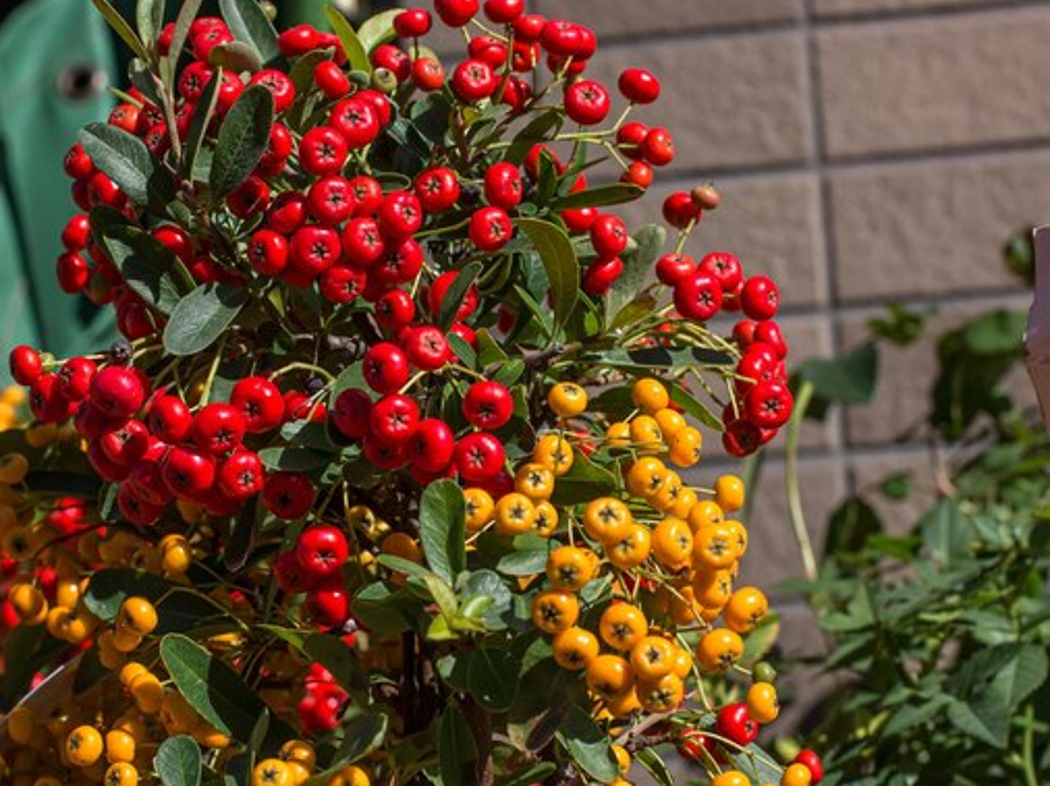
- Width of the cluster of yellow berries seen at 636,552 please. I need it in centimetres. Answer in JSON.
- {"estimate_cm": 3.6}
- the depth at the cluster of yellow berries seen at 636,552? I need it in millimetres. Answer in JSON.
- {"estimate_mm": 413}
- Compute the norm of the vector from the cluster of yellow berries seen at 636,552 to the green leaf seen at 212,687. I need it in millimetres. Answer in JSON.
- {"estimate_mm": 74}
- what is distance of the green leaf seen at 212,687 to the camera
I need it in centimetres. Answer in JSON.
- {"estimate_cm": 42.8}
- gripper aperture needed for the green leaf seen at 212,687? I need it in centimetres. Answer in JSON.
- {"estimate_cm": 0.9}
